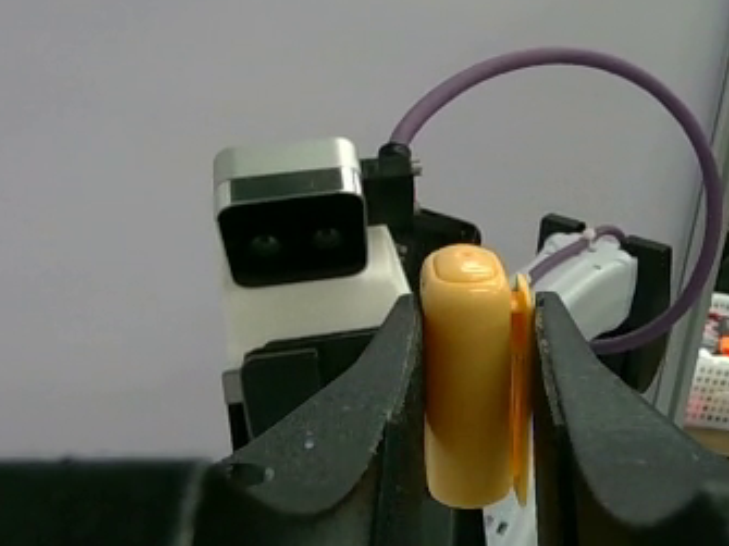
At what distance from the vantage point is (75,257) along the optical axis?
2.577ft

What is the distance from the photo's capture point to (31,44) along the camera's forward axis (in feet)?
2.410

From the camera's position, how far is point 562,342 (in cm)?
11.6

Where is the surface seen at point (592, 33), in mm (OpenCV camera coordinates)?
(208, -218, 746)

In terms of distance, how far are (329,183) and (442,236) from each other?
9.6 centimetres

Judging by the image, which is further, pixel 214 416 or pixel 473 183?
pixel 214 416

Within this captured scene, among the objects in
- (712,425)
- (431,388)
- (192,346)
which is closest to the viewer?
(431,388)

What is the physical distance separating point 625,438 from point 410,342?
0.042 metres

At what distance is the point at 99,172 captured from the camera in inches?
30.15

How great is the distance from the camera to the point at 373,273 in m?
0.272

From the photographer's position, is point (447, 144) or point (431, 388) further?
point (447, 144)

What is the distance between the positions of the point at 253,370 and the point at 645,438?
17.3 cm

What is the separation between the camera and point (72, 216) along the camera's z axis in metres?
0.776

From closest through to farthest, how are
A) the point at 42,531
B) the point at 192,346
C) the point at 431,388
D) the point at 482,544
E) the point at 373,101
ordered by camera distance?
the point at 42,531
the point at 431,388
the point at 482,544
the point at 373,101
the point at 192,346

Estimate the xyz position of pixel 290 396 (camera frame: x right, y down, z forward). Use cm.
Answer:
(-2.0, 3.4, 24.5)

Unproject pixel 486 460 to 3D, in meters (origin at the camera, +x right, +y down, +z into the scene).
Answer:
(0.021, 0.031, 0.144)

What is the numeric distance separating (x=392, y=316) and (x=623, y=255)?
440 millimetres

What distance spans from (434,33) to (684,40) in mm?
236

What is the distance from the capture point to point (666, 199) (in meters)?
0.792

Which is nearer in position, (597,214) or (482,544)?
(482,544)

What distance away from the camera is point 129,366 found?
0.814 metres

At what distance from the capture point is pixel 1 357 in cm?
80.7

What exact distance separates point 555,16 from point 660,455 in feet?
2.371
